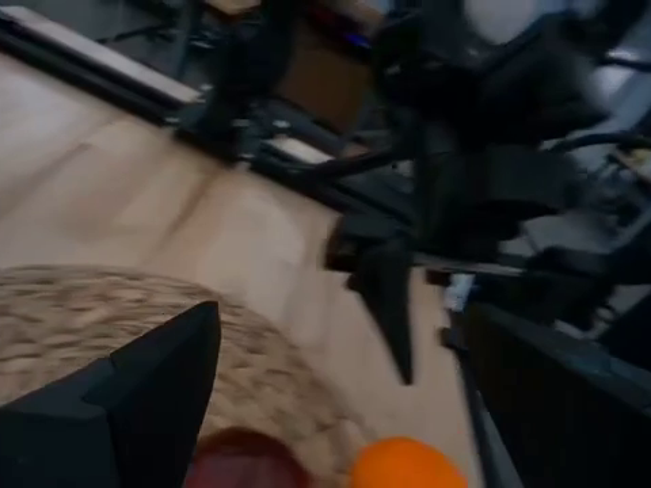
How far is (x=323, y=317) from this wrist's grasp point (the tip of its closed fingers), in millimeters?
333

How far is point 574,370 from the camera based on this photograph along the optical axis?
7.1 centimetres

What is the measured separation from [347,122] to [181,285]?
214.6 cm

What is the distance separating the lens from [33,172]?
0.409 meters

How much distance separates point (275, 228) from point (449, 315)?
0.789ft

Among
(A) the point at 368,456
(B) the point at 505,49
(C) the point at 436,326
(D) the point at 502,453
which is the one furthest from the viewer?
(C) the point at 436,326

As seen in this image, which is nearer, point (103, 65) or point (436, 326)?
point (436, 326)

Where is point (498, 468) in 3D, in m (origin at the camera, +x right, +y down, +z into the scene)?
(0.152, 0.197, 0.387)

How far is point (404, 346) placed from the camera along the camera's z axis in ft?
0.857

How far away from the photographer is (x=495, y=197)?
24.7cm

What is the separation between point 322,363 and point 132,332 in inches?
6.38

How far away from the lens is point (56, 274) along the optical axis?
318mm

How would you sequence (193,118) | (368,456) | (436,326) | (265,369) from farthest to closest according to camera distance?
1. (193,118)
2. (436,326)
3. (265,369)
4. (368,456)

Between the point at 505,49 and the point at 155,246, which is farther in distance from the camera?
the point at 155,246

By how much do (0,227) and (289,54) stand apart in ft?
1.228

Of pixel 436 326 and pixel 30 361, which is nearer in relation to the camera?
pixel 30 361

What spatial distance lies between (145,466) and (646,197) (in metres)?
5.376

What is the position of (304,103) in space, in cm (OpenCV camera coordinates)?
(-11.5, -75.5, 236.6)

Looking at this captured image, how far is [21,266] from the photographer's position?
12.62 inches

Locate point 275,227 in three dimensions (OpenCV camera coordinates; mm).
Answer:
(-60, -20, 527)

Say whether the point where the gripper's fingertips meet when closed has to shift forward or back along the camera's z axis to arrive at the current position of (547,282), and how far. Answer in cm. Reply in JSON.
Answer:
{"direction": "forward", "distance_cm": 17.9}

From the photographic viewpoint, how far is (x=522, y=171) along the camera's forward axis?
25.0 cm

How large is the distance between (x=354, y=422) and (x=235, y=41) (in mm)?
440

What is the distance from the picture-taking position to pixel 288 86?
7.667ft

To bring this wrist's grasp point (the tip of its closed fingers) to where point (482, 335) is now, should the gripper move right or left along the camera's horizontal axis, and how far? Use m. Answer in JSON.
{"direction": "right", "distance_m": 0.029}

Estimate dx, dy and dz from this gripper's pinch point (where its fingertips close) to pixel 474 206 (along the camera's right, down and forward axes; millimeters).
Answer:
(83, -43, 158)

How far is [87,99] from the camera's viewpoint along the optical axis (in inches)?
22.08
